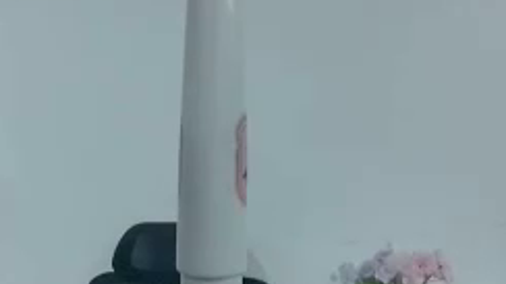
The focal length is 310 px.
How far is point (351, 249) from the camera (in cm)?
89.5
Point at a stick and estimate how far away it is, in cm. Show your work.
Position in the image: (208, 200)
Edges: (176, 258), (246, 263)
Size in pixels = √((246 - 176)² + (263 - 258)²) = 70 px
Physical size ≈ 2.3 cm
Depth = focal length · physical size / size in pixels = 310 · 2.3 / 70 = 10.2 cm
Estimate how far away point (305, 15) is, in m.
1.021
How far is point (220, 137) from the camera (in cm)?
10.0
